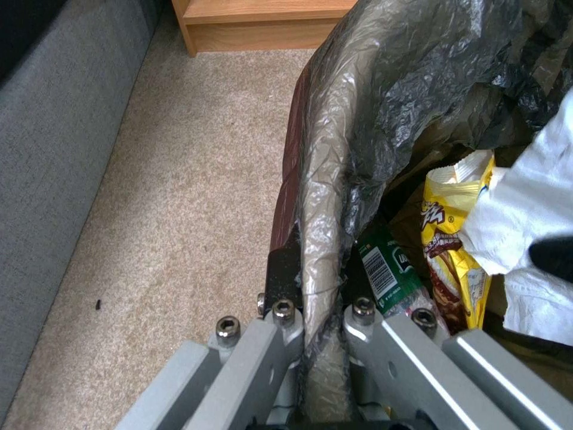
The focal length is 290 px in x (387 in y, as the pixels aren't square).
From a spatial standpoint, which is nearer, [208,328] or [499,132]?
[499,132]

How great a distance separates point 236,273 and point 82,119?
0.329 metres

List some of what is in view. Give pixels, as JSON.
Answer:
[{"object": "liner", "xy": [382, 101]}]

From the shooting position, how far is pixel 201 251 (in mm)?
446

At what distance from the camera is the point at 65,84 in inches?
17.53

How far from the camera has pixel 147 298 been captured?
0.423 metres

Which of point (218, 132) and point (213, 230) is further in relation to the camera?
point (218, 132)

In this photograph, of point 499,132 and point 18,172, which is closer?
point 499,132

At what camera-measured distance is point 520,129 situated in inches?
8.09

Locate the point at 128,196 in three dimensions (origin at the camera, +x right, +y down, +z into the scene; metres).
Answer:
(-0.274, -0.028, 0.507)

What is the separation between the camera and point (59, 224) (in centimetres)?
43.9

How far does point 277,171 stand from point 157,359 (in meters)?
0.276

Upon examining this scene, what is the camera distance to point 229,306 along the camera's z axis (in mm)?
405

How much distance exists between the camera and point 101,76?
1.725 ft

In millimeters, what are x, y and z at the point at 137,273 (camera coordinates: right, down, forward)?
(-225, 63, 442)

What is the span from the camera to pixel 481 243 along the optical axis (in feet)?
0.690

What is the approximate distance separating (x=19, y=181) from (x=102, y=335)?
18.6 centimetres

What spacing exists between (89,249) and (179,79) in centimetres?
32.1
